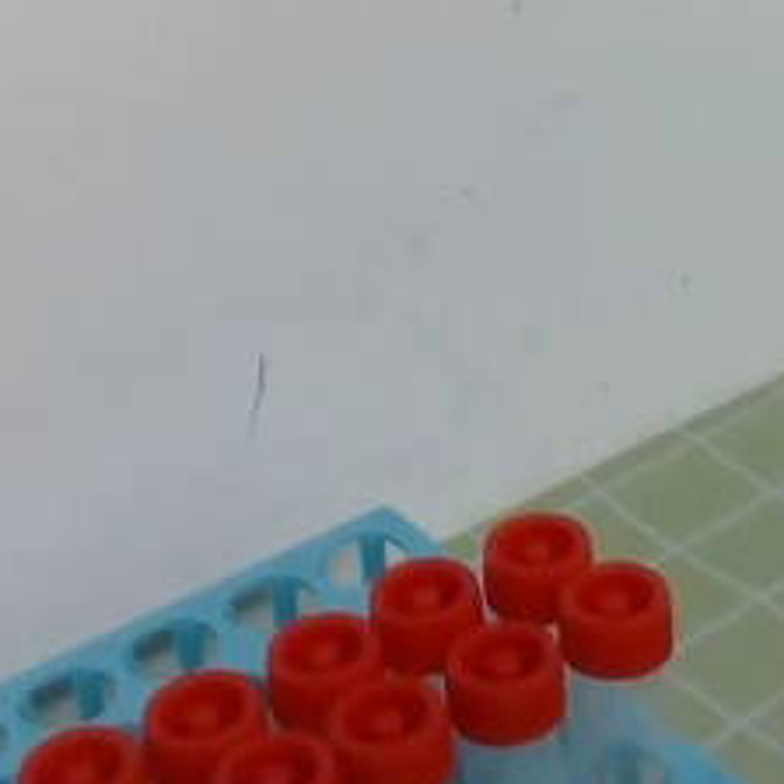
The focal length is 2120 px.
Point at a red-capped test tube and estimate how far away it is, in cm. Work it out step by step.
Location: (505, 673)
Opposite edges: (461, 746), (559, 744)
Span in pixels = √((559 - 461)² + (746 - 744)²) = 98 px
True span ≈ 2.4 cm
Depth = focal length × true span / span in pixels = 2120 × 2.4 / 98 = 51.9 cm
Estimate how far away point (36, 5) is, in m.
0.578
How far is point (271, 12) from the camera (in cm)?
62.9
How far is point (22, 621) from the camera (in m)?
0.640
